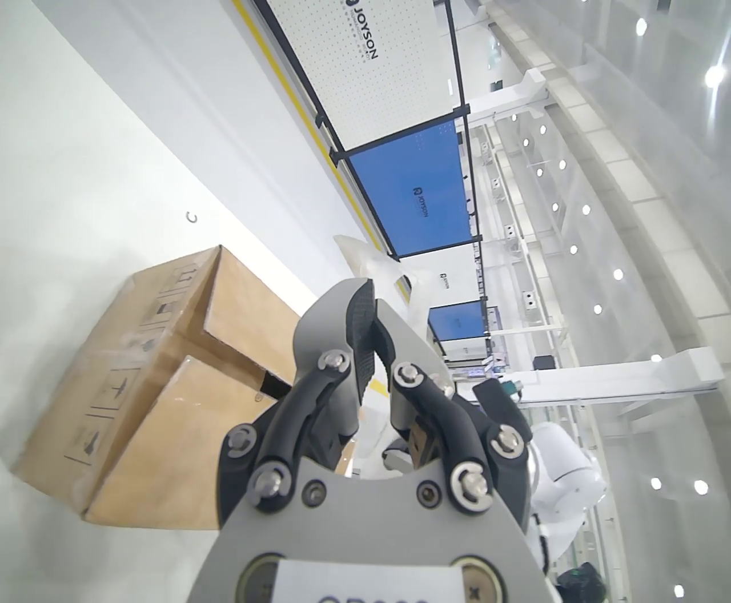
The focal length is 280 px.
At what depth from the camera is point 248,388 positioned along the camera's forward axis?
0.817 feet

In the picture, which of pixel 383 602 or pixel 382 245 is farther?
pixel 382 245

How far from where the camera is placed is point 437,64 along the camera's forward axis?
1.758 metres

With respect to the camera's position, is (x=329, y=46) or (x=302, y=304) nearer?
(x=302, y=304)

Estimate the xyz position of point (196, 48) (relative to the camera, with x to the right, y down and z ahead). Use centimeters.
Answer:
(-83.4, -118.7, 118.2)

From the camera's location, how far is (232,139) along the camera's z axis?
1338 mm

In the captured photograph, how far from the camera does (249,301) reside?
28.4cm

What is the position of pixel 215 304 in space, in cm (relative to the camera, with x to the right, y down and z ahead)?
(-13.4, 0.2, 22.7)

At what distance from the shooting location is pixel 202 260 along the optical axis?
0.900 feet

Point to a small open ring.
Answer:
(189, 218)

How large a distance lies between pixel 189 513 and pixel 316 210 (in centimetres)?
200.4

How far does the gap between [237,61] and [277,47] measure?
588mm

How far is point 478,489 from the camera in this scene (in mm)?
58

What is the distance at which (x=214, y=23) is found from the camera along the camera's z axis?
1.291 metres

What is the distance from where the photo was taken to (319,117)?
212.2cm

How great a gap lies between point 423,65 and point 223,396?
2323mm

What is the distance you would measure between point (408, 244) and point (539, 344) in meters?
4.500

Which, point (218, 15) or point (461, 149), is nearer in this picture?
point (218, 15)
